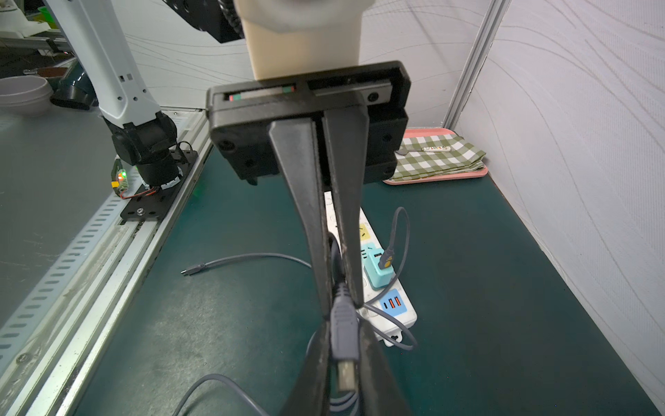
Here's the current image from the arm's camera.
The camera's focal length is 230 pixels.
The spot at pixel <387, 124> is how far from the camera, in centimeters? approx. 12.9 cm
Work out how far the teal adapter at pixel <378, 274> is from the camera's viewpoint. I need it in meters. approx. 0.346 m
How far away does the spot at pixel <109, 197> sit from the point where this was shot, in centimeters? approx. 45.3 cm
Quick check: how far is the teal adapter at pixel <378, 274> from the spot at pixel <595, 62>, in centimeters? approx. 52.8 cm
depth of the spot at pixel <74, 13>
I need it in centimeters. approx. 28.1 cm
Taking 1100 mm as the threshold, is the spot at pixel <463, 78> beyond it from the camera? no
